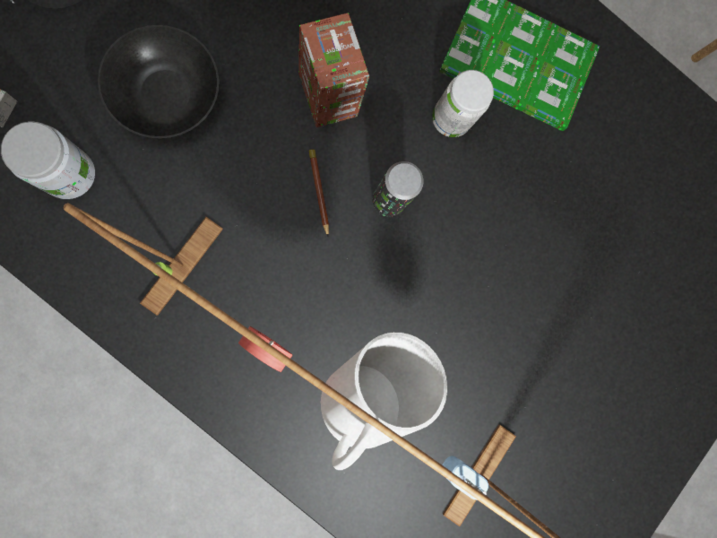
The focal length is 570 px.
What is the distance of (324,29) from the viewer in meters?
0.756

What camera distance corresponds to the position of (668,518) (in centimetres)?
168.5

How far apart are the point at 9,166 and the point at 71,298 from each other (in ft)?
0.681

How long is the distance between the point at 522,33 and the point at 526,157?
0.673 ft

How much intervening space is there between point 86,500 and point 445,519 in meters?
1.102

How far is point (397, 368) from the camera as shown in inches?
22.20

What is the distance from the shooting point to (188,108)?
2.861 ft

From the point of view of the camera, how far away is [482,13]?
0.930m

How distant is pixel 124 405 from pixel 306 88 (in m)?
1.090

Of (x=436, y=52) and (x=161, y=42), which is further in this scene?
(x=436, y=52)

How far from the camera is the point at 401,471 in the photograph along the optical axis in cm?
86.1

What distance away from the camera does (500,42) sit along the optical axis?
0.929 meters

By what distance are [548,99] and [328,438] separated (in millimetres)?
647

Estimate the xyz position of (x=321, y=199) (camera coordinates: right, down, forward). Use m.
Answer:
(-0.058, -0.108, 0.876)

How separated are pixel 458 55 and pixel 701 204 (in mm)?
483

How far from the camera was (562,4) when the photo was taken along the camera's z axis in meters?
0.965

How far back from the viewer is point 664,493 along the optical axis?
35.60 inches

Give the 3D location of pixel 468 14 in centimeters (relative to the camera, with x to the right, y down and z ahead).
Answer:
(18.0, -41.6, 92.7)

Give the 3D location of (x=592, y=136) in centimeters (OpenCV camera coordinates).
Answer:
(39.3, -22.2, 94.8)

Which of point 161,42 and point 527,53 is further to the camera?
point 527,53
